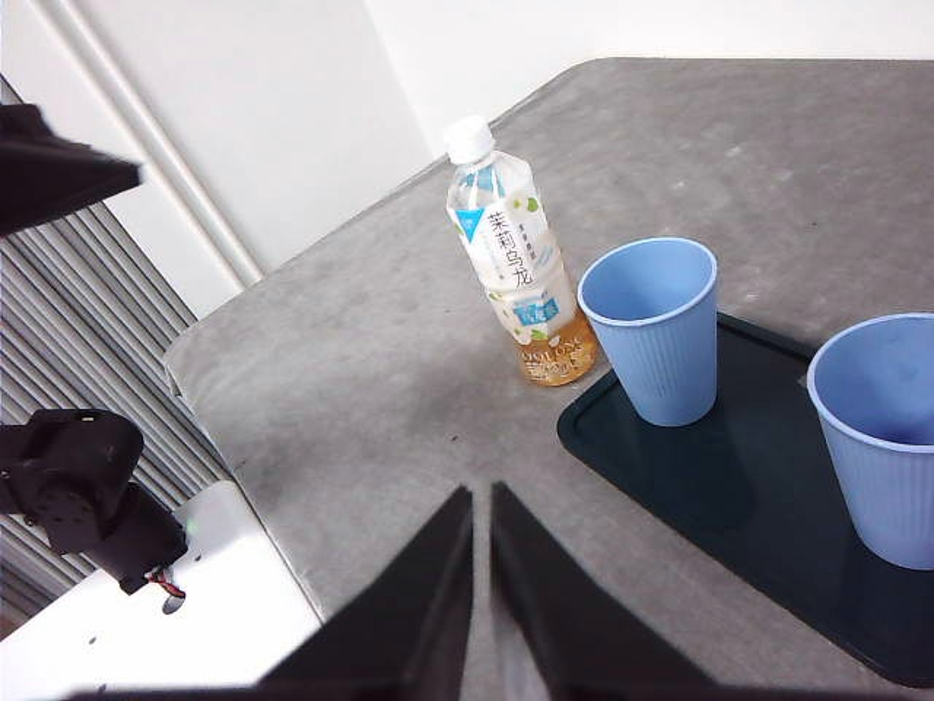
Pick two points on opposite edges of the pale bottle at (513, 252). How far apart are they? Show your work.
Real span ≈ 5.9 cm
Edges: (473, 268), (555, 236)
Span in the image = √((555 - 473)² + (268 - 236)²) = 88 px
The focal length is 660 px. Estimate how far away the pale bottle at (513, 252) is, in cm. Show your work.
Distance from the camera = focal length × real span / span in the image = 660 × 5.9 / 88 = 44.3 cm
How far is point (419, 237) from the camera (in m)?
0.79
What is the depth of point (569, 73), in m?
1.00
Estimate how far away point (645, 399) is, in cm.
42.7
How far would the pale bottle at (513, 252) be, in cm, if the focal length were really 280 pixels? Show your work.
Distance from the camera = focal length × real span / span in the image = 280 × 5.9 / 88 = 18.8 cm
